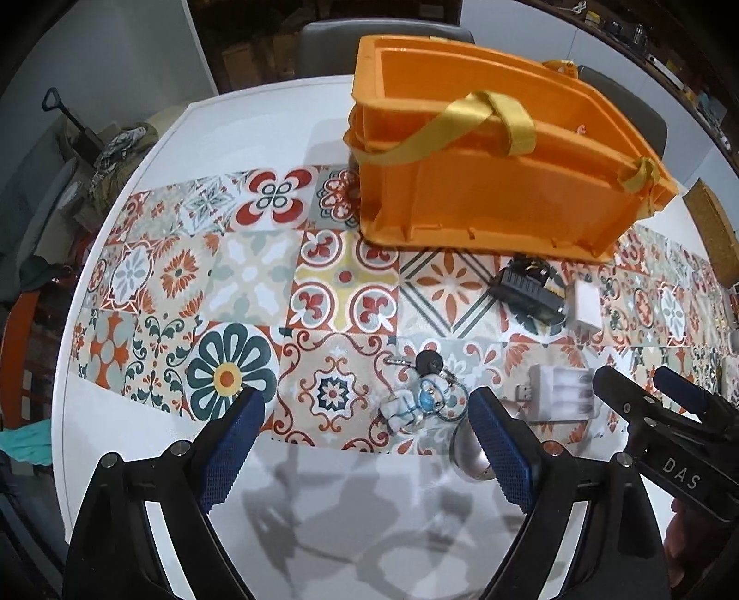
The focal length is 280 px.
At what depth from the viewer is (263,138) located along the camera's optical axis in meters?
0.334

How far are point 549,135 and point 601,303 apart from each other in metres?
0.211

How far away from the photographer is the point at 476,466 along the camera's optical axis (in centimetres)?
16.7

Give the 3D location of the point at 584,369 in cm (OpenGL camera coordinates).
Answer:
(20.3, -5.2, -20.4)

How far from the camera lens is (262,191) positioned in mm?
291

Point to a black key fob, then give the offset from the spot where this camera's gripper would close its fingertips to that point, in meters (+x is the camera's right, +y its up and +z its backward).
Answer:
[428,363], offset (0.049, -0.003, -0.083)

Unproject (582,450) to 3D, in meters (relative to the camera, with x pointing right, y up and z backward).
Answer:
(0.200, -0.126, -0.183)

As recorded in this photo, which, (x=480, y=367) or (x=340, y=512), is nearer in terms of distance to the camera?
(x=340, y=512)

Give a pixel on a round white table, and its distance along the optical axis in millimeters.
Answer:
[146,432], 198 millimeters

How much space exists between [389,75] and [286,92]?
289mm

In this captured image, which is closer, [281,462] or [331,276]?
[281,462]

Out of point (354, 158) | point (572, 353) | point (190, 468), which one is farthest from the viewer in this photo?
point (354, 158)

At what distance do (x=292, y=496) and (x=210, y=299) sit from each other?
0.629ft

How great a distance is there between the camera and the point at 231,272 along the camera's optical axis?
0.254m

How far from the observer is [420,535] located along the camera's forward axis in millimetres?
171

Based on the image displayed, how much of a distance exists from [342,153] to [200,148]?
0.250 metres

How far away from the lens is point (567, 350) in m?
0.217

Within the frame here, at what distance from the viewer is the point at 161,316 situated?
0.240m

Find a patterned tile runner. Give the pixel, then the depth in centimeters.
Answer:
(250, 277), 25.1 centimeters

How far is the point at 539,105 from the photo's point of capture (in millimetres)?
225
